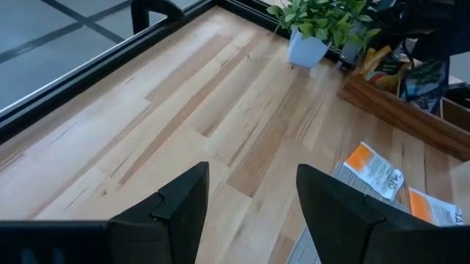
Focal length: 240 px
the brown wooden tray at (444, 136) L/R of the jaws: right
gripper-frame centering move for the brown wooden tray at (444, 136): 33.5cm to the right / 8.1cm down
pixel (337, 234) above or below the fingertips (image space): below
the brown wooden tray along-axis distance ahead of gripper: 27.1cm
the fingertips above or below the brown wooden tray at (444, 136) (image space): below
